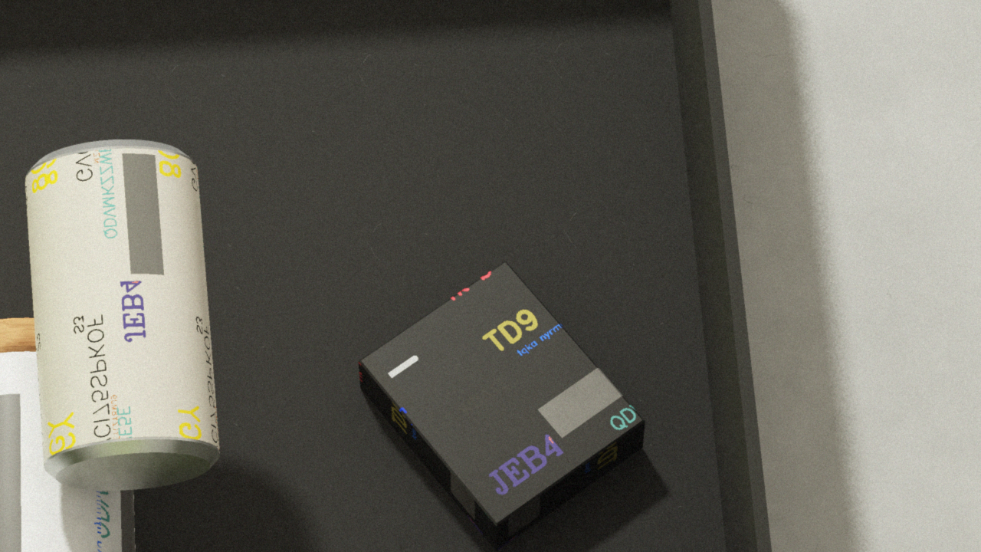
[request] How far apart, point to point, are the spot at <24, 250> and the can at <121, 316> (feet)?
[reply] 0.6 ft.
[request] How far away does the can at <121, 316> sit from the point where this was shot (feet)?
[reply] 4.5 ft.
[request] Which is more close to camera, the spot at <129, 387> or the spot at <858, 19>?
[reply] The spot at <129, 387>.
